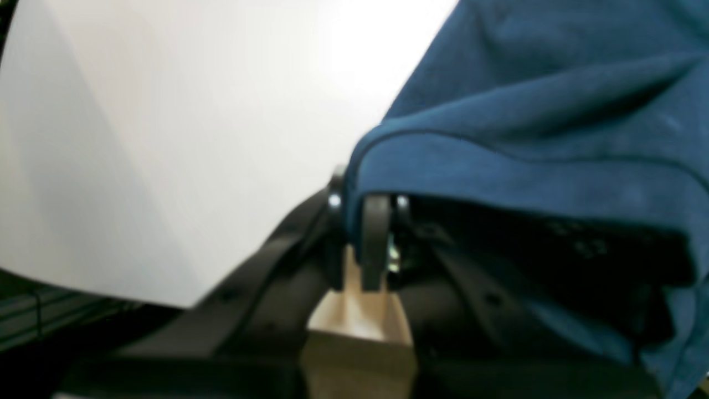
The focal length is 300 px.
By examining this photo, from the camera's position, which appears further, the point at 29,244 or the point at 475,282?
the point at 29,244

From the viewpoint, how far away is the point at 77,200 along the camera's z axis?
0.584 ft

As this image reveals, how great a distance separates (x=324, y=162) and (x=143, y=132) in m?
0.108

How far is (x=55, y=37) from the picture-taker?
182 millimetres

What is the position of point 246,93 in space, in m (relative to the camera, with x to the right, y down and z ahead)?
(-0.061, -0.058, 0.160)

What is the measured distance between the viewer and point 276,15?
159 mm

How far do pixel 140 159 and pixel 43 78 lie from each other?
90 millimetres

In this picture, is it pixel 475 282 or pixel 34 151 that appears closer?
pixel 475 282

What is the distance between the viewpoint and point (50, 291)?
448 millimetres

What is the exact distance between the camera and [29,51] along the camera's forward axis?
7.30 inches

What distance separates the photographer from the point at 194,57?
16.6 cm

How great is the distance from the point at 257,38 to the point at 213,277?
13.1cm

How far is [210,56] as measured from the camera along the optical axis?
16.4 cm

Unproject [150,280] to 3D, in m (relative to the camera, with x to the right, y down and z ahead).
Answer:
(-0.119, 0.044, 0.169)

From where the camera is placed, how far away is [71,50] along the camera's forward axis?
18.0 cm

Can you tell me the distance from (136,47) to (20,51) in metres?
0.090

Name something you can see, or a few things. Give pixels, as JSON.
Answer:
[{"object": "t-shirt", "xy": [498, 167]}]
